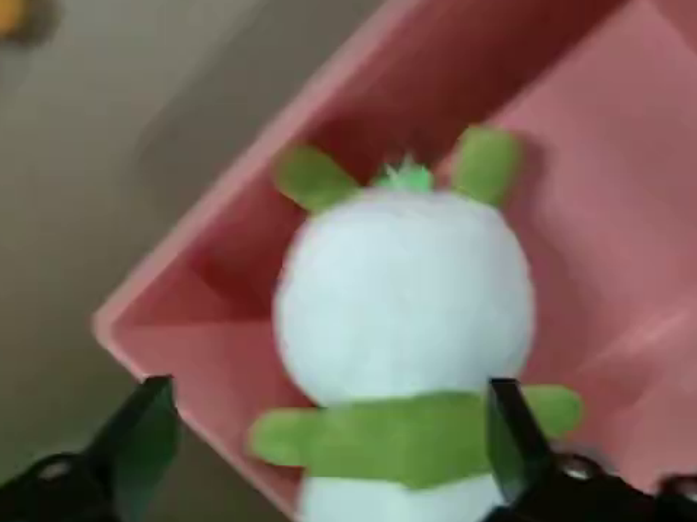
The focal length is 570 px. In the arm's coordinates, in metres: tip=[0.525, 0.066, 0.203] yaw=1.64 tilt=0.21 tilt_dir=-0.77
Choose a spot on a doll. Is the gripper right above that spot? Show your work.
Doll: pixel (402, 303)
Where the gripper would land: (380, 262)
Gap right in the image ≈ 0.010 m
Gap up in the image ≈ -0.015 m
Image right, in the arm's axes = (cos(yaw), sin(yaw)) = (cos(1.64), sin(1.64)) = (-0.069, 0.998)
Image up, in the arm's axes = (-sin(yaw), cos(yaw)) = (-0.998, -0.069)
Move = gap right × image right + gap up × image up = 0.010 × (-0.069, 0.998) + (-0.015) × (-0.998, -0.069) = (0.014, 0.011) m
Goal = tip + move = (0.525, 0.066) + (0.014, 0.011) = (0.539, 0.077) m
Length of the move = √(0.014² + 0.011²) = 0.018 m
Lined up (within 0.02 m)? 0.018 < 0.02, so yes
